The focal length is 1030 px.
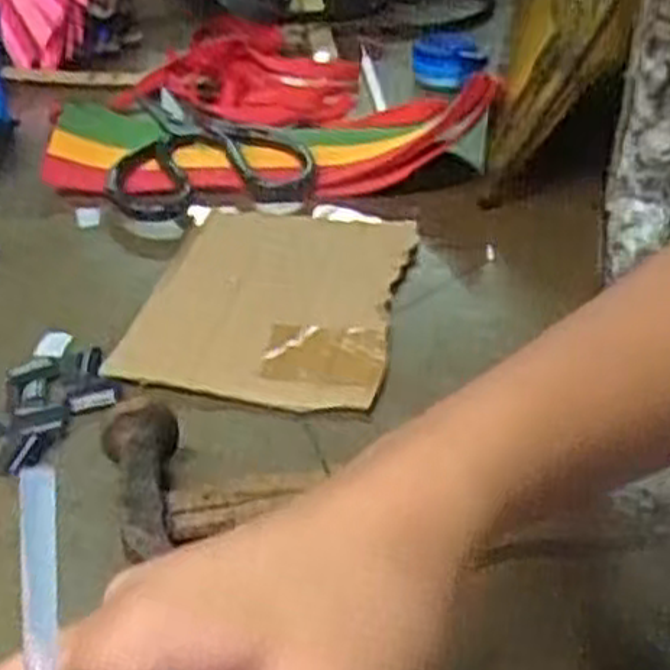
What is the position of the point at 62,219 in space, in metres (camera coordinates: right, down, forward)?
(-0.162, -0.069, 0.609)

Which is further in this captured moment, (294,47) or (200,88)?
(294,47)

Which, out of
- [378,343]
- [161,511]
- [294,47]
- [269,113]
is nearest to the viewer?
[161,511]

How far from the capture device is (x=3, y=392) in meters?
0.475

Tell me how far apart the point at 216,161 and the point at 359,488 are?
435mm

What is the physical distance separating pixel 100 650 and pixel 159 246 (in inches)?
15.88

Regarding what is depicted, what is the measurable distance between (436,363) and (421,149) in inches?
7.35

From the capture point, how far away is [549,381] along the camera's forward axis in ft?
0.898

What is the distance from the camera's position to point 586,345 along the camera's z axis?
28.7cm

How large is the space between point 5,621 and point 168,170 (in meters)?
0.351

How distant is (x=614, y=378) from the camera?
0.909 feet

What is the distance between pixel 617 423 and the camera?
26.8 centimetres

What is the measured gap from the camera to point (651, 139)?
55.2cm

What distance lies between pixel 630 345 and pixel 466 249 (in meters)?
0.299

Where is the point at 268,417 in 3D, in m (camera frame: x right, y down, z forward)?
(-0.030, 0.037, 0.462)

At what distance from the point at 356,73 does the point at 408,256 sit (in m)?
0.280

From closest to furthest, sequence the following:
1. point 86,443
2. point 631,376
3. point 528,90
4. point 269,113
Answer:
point 631,376
point 86,443
point 528,90
point 269,113

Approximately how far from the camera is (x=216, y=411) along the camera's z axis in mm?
465

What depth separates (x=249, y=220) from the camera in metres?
0.606

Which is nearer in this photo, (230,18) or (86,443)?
(86,443)

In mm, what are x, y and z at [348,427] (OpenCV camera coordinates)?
(6, 41, 452)

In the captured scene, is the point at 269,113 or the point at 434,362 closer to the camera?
the point at 434,362

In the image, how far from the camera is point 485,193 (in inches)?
24.83
